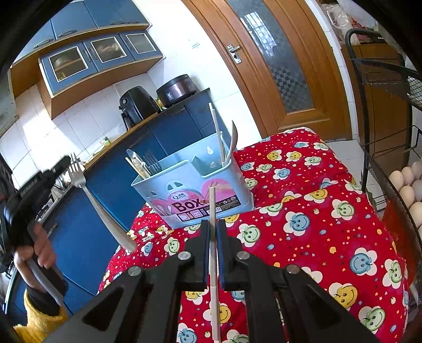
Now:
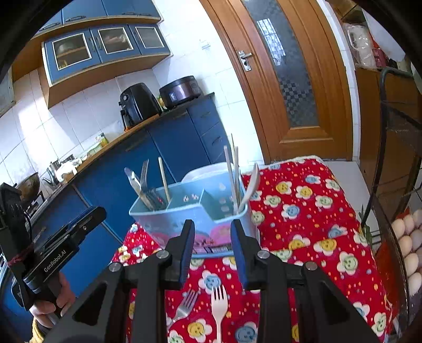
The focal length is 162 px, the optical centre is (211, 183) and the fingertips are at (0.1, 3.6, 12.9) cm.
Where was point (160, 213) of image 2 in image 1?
[155, 176]
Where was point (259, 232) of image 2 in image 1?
[252, 195]
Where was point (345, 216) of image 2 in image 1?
[336, 170]
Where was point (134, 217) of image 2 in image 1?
[135, 187]
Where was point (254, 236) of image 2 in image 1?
[246, 196]
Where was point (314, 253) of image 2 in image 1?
[305, 203]
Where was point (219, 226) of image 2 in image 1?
[208, 181]
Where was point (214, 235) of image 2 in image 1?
[205, 192]
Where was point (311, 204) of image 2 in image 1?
[301, 165]
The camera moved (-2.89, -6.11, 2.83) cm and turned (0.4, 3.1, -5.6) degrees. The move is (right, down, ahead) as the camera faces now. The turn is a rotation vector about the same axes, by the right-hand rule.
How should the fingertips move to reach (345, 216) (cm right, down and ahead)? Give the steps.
Same point in image 1: (336, 170)
Lens distortion: too large to triangulate
Estimated depth: about 21.6 cm
Right of the camera: about 24.6 cm
Down from the camera: about 6.0 cm
Offset = (right, down, depth) - fingertips = (24.6, 6.0, 21.6) - (0.1, 3.6, 12.9) = (24.5, 2.4, 8.7) cm
If I closed now, would that point be between the fingertips? no
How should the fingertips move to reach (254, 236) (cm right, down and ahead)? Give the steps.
Same point in image 1: (246, 196)
Lens distortion: too large to triangulate
Estimated depth: about 24.4 cm
Right of the camera: about 6.8 cm
Down from the camera: about 8.4 cm
Offset = (right, down, depth) - fingertips = (6.8, 8.4, 24.4) - (0.1, 3.6, 12.9) = (6.7, 4.8, 11.5) cm
If I closed now, would that point be between the fingertips? no
